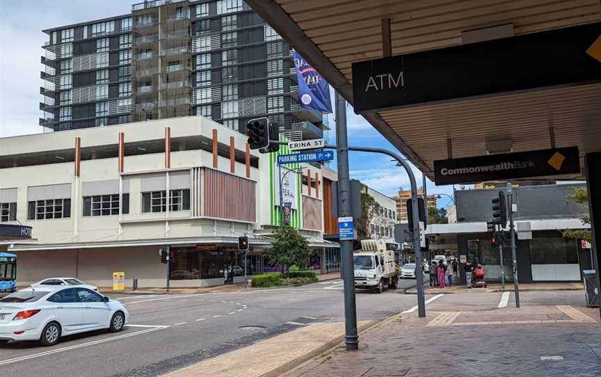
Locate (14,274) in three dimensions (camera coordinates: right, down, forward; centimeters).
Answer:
(-1712, 515, 3291)

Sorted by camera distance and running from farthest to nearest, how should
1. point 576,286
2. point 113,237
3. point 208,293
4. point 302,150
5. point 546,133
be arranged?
point 113,237 > point 208,293 > point 576,286 > point 302,150 > point 546,133

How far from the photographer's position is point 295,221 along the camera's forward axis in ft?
183

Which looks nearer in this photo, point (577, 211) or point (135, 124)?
point (577, 211)

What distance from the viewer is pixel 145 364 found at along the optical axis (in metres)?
11.0

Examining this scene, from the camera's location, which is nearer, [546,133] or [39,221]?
[546,133]

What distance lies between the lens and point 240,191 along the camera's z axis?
4538 cm

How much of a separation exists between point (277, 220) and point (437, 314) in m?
34.7

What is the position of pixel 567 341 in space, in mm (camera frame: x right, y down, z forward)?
(5294, 3030, 10891)

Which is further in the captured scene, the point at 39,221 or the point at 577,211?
the point at 39,221

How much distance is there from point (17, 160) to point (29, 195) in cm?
547

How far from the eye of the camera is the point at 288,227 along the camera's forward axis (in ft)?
143

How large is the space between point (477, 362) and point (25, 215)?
44748mm

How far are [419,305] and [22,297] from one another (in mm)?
10874

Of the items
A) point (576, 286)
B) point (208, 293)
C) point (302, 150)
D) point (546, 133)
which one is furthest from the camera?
point (208, 293)

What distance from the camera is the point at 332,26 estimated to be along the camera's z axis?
5.76 meters

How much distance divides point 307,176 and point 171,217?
22.3 meters

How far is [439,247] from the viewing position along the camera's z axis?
42625mm

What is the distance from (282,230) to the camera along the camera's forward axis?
43125 millimetres

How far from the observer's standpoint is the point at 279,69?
78.9 metres

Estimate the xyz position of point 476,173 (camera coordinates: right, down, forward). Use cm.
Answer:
(293, -25, 913)

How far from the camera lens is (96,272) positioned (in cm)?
4416

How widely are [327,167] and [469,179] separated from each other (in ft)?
200
